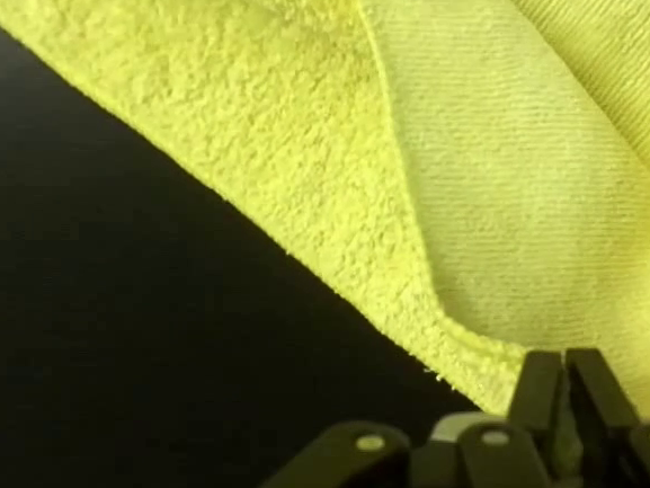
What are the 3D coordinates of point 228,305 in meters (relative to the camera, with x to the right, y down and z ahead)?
(-0.028, 0.019, 0.248)

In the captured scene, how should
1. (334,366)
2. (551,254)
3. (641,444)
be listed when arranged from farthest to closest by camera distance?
(334,366), (551,254), (641,444)

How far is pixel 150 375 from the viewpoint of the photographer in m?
0.261

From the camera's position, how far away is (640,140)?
209 millimetres

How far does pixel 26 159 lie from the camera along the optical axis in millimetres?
258

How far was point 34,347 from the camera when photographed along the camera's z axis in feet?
0.888

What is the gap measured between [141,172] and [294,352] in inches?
2.69

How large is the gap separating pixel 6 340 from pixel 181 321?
0.201ft

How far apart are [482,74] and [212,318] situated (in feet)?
0.352

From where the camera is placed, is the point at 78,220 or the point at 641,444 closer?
the point at 641,444

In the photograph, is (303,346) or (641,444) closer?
(641,444)

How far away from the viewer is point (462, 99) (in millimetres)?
206

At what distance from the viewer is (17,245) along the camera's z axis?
0.874 feet

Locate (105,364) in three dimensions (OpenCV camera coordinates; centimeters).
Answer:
(-6.8, 3.8, 26.4)

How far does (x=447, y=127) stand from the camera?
20.7cm

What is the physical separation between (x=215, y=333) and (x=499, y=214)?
0.314ft

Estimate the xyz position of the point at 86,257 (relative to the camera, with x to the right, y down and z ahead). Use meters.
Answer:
(-0.072, 0.004, 0.260)

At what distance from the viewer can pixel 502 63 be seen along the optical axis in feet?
0.674

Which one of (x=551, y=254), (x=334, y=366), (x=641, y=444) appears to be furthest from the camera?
(x=334, y=366)

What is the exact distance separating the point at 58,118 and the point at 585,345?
16.2 centimetres

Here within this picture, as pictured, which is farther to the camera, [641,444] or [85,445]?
[85,445]

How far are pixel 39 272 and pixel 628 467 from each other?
0.651 ft

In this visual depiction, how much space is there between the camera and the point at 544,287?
0.205 m
